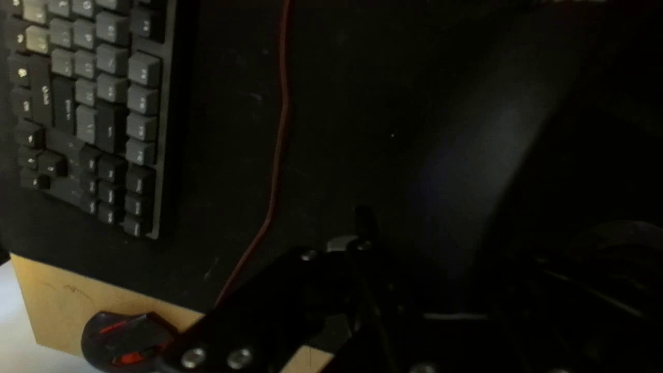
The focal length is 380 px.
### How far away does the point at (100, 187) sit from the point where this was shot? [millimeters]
290 millimeters.

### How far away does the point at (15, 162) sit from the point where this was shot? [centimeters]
32.7 centimeters.

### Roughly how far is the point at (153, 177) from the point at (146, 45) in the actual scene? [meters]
0.091 meters.

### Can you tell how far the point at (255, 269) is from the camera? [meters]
0.327 meters.

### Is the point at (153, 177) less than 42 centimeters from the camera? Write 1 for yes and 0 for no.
1

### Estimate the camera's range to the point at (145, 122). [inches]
10.2 inches.

